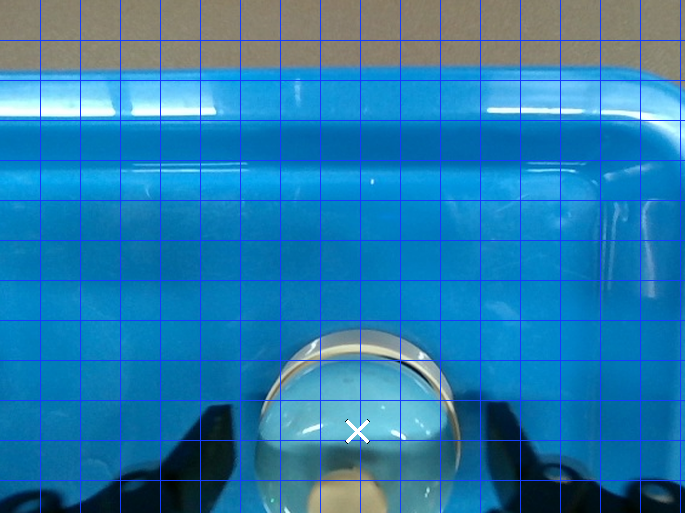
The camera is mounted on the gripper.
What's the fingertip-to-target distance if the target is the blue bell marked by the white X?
Around 4.3 cm
